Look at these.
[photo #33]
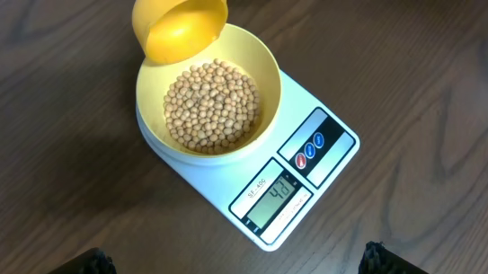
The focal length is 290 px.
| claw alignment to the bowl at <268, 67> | 2.8 centimetres right and 3.4 centimetres up |
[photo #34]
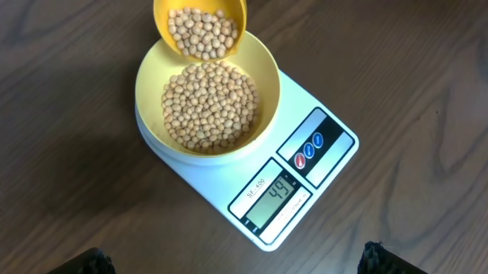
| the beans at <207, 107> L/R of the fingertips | Left |
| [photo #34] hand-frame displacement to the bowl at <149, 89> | 7.7 centimetres left, 1.7 centimetres up and 18.6 centimetres forward |
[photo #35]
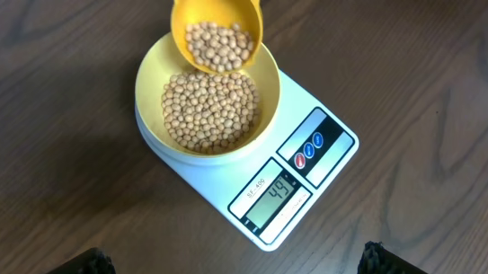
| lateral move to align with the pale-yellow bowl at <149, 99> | 7.6 centimetres left |
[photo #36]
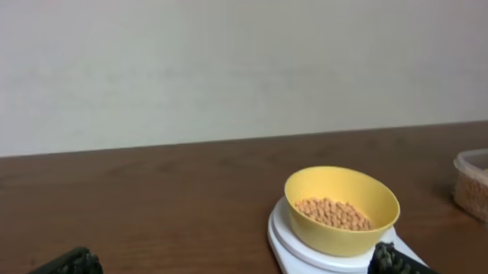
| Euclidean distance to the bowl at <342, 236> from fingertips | 20.0 centimetres |
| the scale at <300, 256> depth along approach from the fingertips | 15.9 centimetres |
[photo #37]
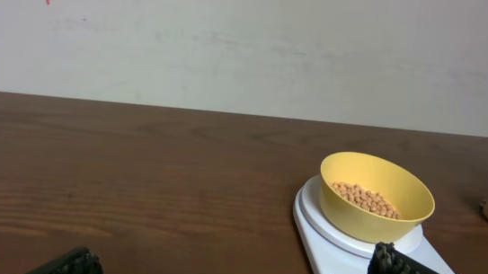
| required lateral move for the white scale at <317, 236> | Right |
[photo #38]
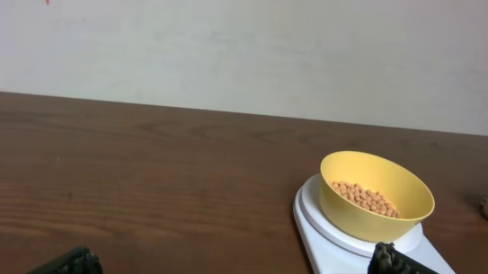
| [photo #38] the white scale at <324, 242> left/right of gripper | Right |
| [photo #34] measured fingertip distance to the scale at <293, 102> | 23.9 centimetres |
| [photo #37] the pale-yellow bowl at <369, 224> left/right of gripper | Right |
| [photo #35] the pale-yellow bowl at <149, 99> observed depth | 25.4 centimetres |
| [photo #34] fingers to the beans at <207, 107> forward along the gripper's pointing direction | 19.5 centimetres |
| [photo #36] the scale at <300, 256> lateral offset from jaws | 6.6 centimetres right |
